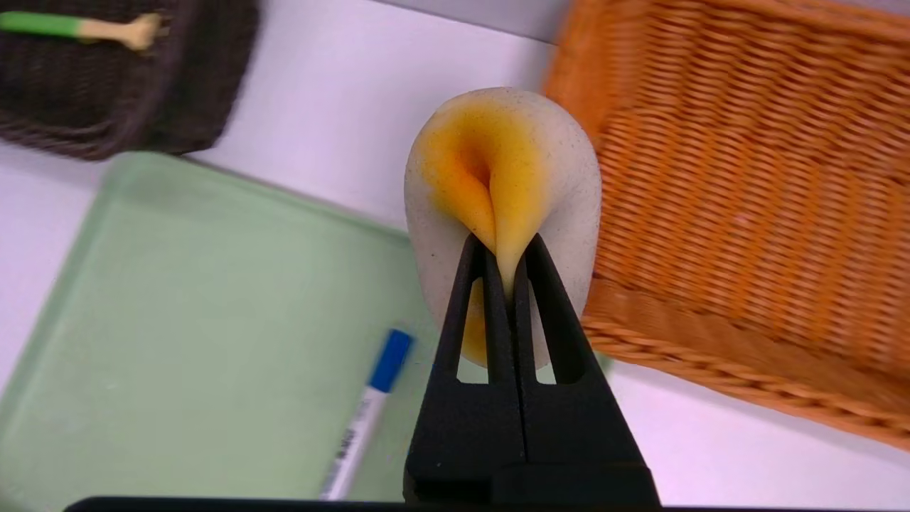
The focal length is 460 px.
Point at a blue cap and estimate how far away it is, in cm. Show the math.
Location: (393, 356)
Opposite edges: (378, 390), (403, 332)
Apparent size = sqrt((403 - 378)^2 + (390 - 332)^2) = 63 px
Physical size ≈ 3.9 cm
Distance = focal length * physical size / apparent size = 460 * 3.9 / 63 = 28.5 cm
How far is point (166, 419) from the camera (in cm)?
31.1
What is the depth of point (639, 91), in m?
0.298
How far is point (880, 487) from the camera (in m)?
0.265
